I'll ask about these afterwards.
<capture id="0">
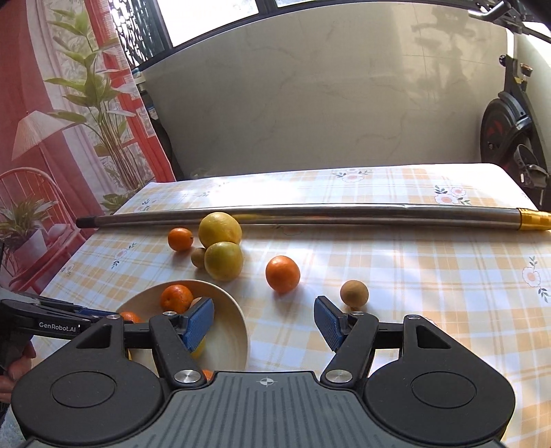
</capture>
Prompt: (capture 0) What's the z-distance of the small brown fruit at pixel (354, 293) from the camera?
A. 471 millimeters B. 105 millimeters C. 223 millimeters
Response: C

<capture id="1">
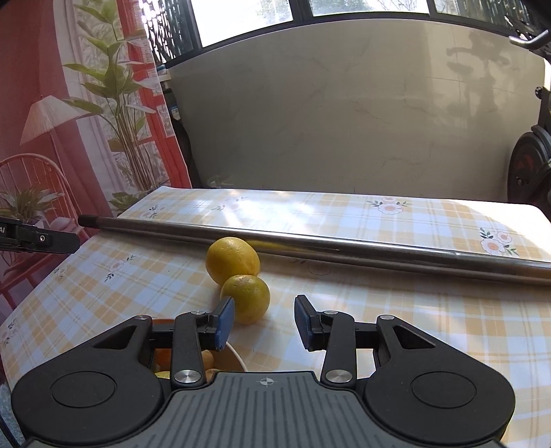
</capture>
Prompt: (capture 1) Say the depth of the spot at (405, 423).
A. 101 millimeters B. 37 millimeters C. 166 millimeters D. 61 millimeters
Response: B

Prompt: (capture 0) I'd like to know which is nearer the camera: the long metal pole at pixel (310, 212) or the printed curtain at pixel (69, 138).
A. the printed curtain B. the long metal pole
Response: B

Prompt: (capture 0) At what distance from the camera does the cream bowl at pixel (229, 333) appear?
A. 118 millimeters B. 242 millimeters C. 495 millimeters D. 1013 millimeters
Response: B

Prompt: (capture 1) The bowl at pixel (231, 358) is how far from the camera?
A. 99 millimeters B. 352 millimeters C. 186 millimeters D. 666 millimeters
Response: C

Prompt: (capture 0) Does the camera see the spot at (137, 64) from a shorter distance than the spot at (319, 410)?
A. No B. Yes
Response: A

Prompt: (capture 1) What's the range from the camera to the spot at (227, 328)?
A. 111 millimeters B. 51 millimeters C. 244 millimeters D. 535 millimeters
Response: A

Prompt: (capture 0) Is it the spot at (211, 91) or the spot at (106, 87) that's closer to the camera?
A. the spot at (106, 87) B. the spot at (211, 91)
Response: A

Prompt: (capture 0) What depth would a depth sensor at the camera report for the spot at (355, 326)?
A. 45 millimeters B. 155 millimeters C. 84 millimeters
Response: C

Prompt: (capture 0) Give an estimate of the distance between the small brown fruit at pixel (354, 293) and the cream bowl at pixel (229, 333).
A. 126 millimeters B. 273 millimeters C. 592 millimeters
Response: A

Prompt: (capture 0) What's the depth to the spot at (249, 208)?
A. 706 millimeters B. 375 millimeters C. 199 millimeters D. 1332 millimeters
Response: B

